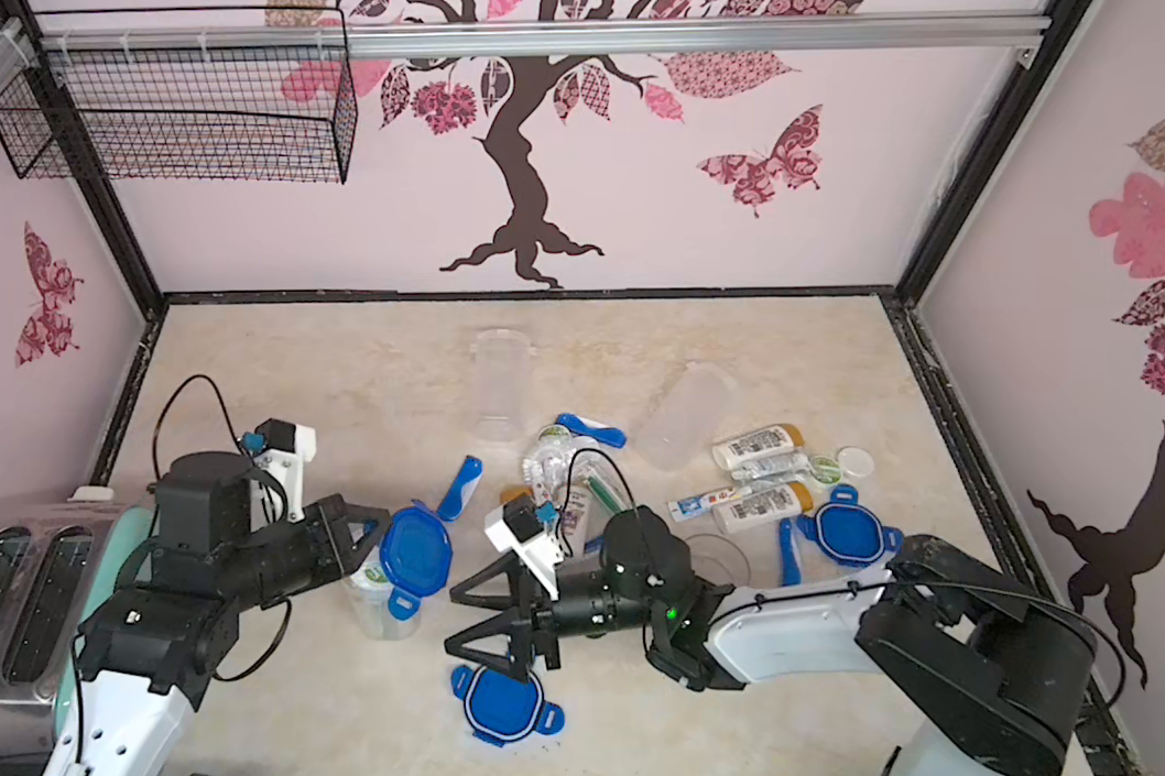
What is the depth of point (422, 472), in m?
1.04
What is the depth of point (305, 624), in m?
0.93
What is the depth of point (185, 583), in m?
0.57
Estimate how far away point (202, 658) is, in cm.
52.0
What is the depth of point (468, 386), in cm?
112.3
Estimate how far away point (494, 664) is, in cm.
71.0
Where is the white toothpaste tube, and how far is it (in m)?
(679, 509), 0.996 m
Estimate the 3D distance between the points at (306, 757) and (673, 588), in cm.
43.5
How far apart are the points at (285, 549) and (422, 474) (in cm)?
41.7
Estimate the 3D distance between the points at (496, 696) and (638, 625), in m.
0.24
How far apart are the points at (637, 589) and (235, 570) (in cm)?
32.9
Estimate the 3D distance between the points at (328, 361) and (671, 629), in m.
0.65
